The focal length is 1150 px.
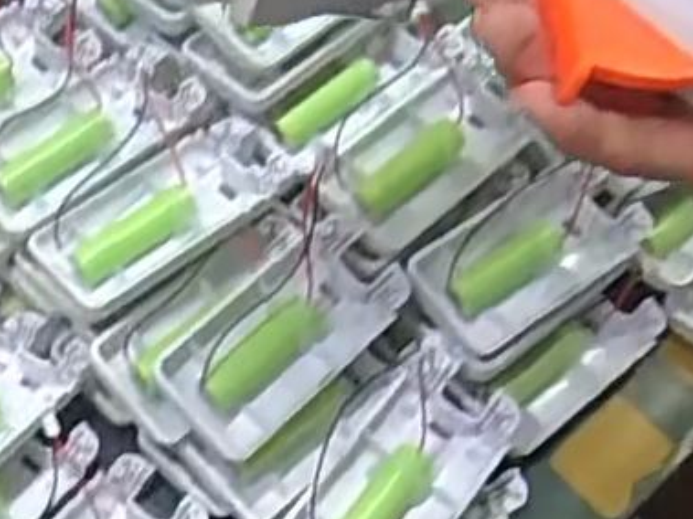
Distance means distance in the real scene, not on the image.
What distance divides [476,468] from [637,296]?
0.110 metres

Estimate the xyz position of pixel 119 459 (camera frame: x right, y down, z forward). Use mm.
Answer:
(-82, 72, 407)

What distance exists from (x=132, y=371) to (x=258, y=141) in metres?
0.102

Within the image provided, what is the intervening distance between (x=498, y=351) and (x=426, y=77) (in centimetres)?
10.9

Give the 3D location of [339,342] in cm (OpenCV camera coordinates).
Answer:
(-0.3, 3.0, 41.4)

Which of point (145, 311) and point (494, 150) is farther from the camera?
point (494, 150)

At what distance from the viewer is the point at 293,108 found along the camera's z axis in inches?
17.37

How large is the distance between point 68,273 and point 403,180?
130 mm

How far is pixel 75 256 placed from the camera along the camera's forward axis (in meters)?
0.396

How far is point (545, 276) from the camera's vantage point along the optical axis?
442 millimetres

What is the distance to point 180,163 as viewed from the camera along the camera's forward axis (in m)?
0.427

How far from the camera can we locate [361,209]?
1.414 ft

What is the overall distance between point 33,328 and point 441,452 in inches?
6.18

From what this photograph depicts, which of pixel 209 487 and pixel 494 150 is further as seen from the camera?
pixel 494 150

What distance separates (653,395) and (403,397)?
11.3 centimetres

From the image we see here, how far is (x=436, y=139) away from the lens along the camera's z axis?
1.464 feet

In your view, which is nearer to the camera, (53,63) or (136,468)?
(136,468)

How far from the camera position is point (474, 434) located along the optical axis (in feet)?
1.370

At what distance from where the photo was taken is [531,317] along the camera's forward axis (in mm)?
442

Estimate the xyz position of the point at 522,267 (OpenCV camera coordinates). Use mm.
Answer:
(64, 3, 445)

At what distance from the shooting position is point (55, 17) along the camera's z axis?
450mm
